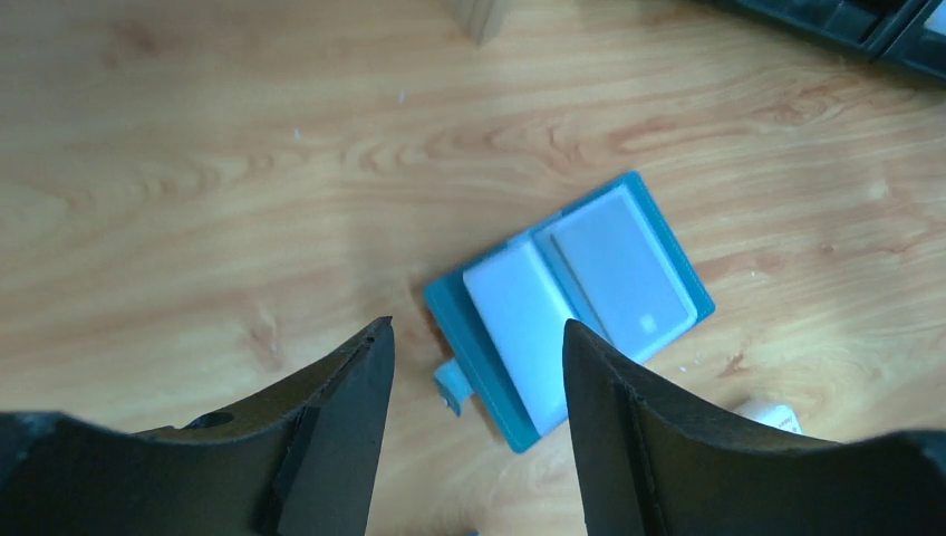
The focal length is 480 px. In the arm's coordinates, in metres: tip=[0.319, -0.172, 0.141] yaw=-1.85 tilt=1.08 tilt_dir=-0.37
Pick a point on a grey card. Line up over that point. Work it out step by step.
Grey card: pixel (618, 274)
Spot straight below the gripper: (441, 343)
Error right in the picture ≈ 0.103 m
Error up in the picture ≈ 0.042 m
Picture right, in the arm's axes = (cos(yaw), sin(yaw)) = (cos(-1.85), sin(-1.85)) = (-0.276, -0.961)
Picture up, in the arm's axes = (-sin(yaw), cos(yaw)) = (0.961, -0.276)
Move = error right × picture right + error up × picture up = 0.103 × (-0.276, -0.961) + 0.042 × (0.961, -0.276) = (0.012, -0.111) m
Target = tip + move = (0.319, -0.172) + (0.012, -0.111) = (0.331, -0.283) m
Length of the move = √(0.012² + (-0.111)²) = 0.112 m
Lined up before the move (within 0.02 m)? 0.112 ≥ 0.02, so no
